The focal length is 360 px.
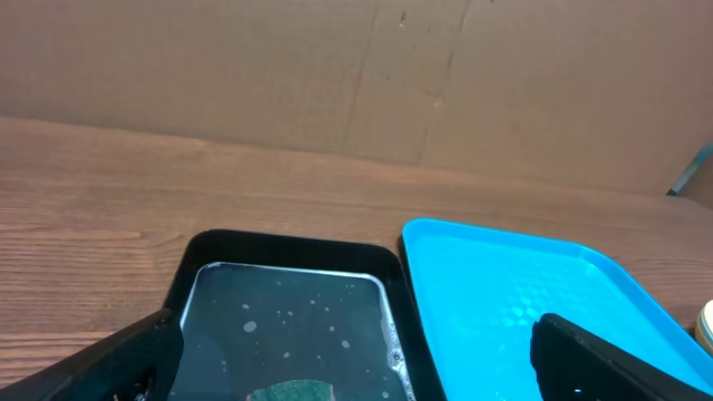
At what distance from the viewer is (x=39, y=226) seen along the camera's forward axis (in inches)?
13.20

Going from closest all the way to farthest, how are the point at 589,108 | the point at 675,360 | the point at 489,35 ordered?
1. the point at 675,360
2. the point at 489,35
3. the point at 589,108

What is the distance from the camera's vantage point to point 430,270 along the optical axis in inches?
15.91

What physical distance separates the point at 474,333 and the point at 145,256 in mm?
312

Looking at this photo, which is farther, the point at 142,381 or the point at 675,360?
the point at 675,360

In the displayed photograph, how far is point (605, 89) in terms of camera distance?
67.6cm

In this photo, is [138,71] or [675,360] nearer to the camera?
[675,360]

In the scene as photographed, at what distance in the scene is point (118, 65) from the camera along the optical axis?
1.645ft

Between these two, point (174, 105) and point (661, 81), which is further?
point (661, 81)

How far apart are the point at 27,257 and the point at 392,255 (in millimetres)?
314

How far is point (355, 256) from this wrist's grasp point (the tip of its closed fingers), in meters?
0.257

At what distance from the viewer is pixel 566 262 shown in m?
0.482

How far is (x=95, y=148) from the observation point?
475 millimetres

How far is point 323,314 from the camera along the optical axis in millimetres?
308

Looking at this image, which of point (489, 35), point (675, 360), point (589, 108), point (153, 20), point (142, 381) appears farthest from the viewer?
point (589, 108)

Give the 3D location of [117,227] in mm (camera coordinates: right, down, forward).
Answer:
(-238, 26, 356)

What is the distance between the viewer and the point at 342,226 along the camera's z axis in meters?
0.443

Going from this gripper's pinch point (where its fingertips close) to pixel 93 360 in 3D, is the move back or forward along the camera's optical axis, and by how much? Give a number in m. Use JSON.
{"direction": "back", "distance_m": 0.030}

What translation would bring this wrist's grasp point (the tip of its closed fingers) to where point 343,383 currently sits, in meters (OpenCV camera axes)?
(-0.009, 0.097, 0.163)

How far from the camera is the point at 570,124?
27.60 inches

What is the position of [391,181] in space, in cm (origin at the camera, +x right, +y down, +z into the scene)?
(5.5, -3.3, 58.6)

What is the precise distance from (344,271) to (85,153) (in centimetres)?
37.6

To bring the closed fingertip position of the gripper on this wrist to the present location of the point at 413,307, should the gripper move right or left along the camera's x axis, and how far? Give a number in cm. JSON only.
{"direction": "right", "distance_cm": 4.7}

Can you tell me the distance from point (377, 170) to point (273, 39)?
255 millimetres

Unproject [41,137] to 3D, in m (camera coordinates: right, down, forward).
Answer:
(-0.416, -0.084, 0.471)

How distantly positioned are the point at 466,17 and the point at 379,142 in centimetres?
23.8

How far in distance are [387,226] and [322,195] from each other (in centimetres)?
10.0
